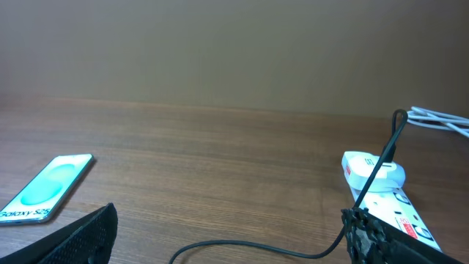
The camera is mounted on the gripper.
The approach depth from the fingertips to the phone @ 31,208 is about 0.171 m.
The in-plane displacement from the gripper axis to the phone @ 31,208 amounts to 0.271 m to the left and 0.155 m down.
